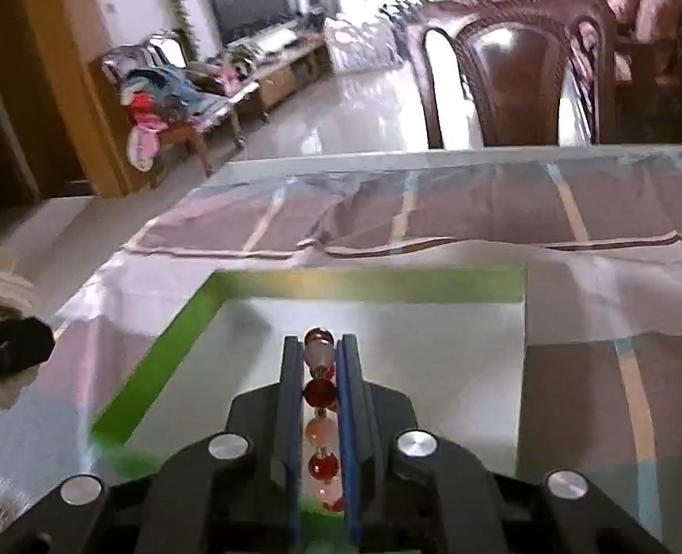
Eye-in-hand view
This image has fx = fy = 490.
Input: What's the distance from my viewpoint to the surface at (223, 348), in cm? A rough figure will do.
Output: around 43 centimetres
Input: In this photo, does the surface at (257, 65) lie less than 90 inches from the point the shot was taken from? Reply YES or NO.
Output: NO
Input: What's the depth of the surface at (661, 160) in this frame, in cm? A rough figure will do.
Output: around 56 centimetres
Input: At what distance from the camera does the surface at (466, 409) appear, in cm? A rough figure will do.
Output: around 34 centimetres
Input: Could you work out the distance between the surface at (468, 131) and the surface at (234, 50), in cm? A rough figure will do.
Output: around 208 centimetres
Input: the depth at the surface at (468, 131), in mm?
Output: around 2900 millimetres
